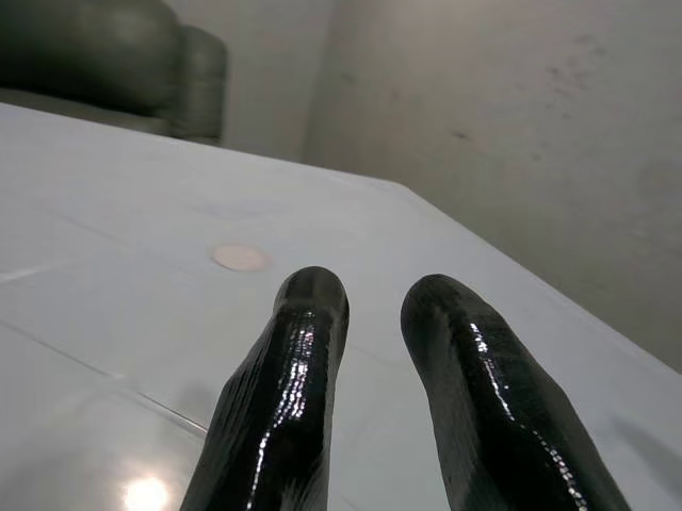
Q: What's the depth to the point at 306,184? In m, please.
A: 0.737 m.
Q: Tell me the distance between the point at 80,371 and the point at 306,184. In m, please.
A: 0.559 m.
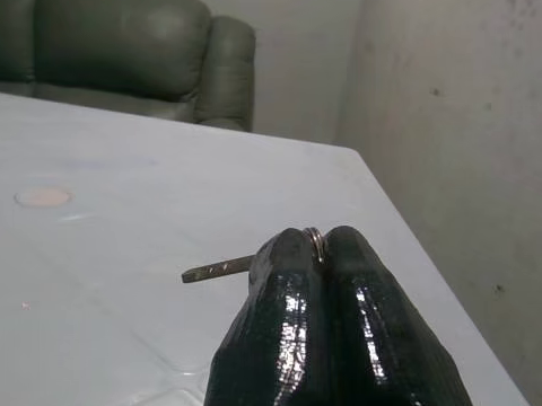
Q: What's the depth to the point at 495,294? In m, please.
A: 0.601 m.
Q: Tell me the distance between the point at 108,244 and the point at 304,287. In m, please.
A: 0.356 m.
